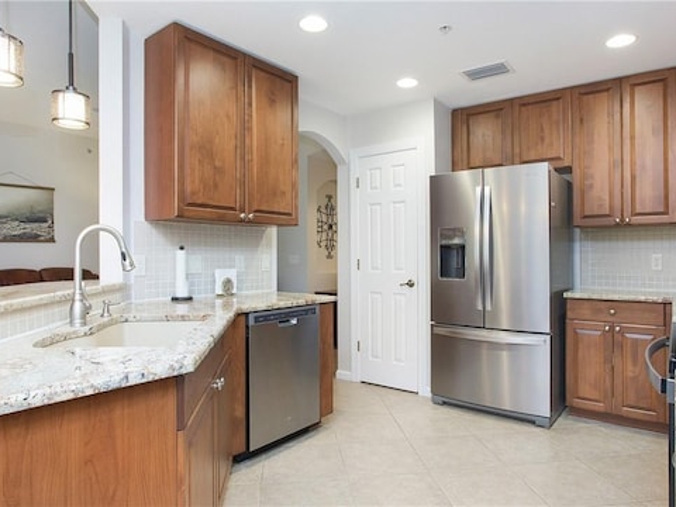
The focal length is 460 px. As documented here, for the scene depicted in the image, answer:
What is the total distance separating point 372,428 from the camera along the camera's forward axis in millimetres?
2978

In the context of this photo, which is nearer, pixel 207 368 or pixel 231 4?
pixel 207 368

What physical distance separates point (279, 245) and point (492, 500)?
173 inches

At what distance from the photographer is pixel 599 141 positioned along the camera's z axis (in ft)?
10.6

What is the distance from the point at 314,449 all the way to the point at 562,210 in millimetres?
2282

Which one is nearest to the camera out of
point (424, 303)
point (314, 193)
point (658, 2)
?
point (658, 2)

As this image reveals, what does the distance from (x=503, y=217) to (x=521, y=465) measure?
1517 mm

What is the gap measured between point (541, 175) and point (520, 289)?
752 mm

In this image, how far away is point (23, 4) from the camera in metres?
2.86

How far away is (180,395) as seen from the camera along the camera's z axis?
1220mm

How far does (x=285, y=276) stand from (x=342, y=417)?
311 cm

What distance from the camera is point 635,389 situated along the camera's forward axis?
2.87 m

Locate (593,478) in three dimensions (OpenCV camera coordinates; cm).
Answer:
(130, 114, 230)

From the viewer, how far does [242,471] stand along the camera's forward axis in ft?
7.96

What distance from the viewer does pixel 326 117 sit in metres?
3.89

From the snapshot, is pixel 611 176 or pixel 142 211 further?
pixel 611 176

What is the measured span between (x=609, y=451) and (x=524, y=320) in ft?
2.84

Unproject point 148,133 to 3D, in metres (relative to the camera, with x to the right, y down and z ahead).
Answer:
(-1.08, -0.69, 2.66)

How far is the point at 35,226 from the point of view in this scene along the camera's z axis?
5.62 m

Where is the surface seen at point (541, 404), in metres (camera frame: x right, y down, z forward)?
(1.32, 0.98, 2.94)

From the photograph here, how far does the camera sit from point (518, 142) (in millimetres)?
3540

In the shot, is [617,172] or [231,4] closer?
[231,4]

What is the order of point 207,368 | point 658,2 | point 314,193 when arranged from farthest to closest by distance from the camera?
point 314,193
point 658,2
point 207,368
